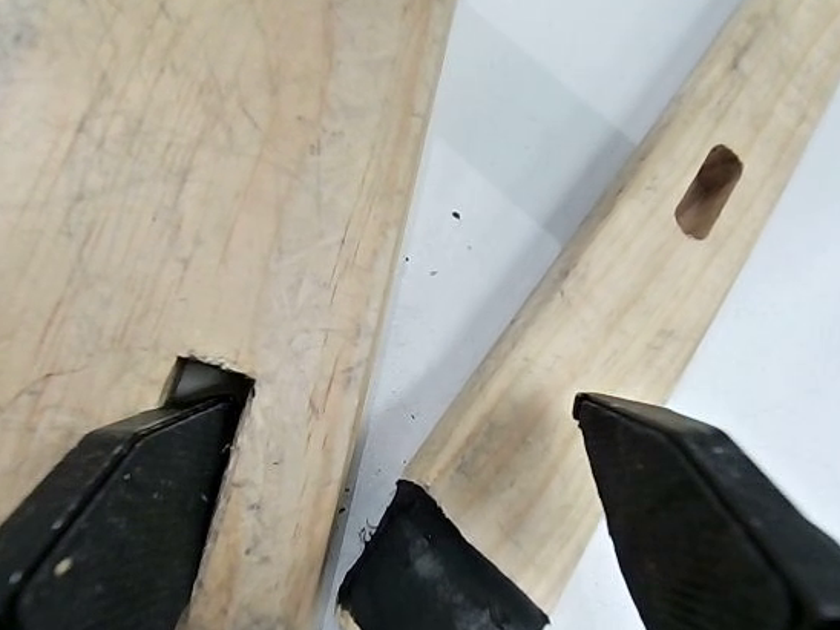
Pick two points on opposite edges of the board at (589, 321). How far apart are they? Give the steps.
Physical size: about 4.0 cm
Edges: (534, 291), (679, 372)
Size in pixels = sqrt((679 - 534)^2 + (372 - 291)^2) = 166 px
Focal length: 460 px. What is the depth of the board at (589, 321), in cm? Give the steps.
Distance = focal length * physical size / size in pixels = 460 * 4.0 / 166 = 11.1 cm
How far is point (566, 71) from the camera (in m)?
0.144
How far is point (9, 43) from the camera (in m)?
0.094
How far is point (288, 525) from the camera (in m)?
0.085
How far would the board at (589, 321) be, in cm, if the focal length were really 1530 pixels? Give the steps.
Distance = focal length * physical size / size in pixels = 1530 * 4.0 / 166 = 36.9 cm
